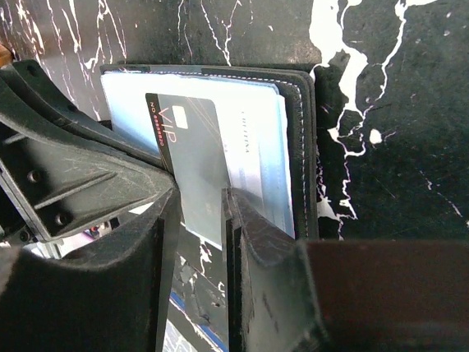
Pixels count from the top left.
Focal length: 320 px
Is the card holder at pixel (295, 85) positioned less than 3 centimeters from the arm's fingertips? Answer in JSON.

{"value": false}

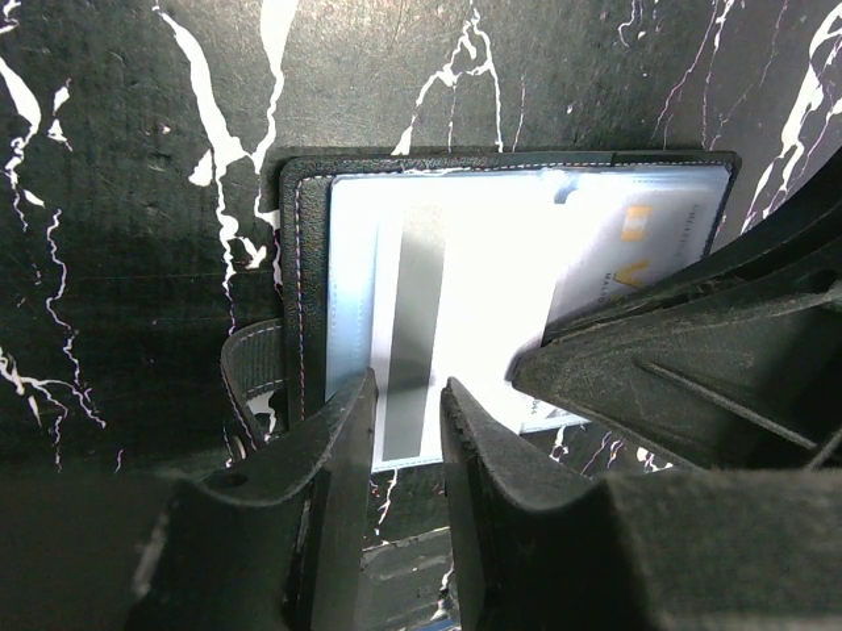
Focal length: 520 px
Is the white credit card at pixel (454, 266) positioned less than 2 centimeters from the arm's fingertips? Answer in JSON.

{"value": false}

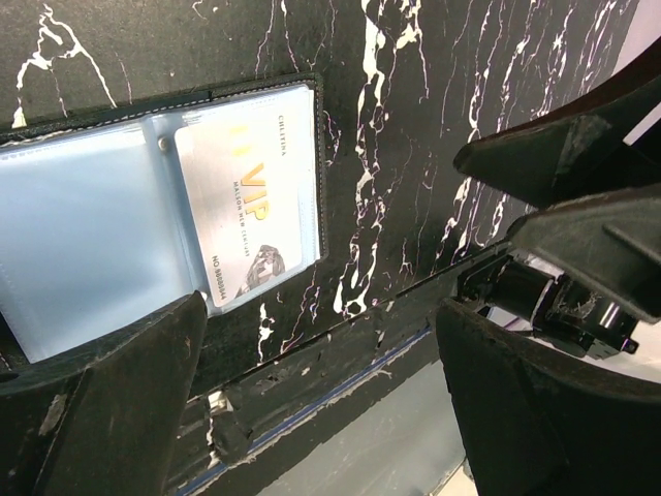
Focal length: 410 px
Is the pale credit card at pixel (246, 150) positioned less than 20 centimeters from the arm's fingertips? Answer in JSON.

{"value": true}

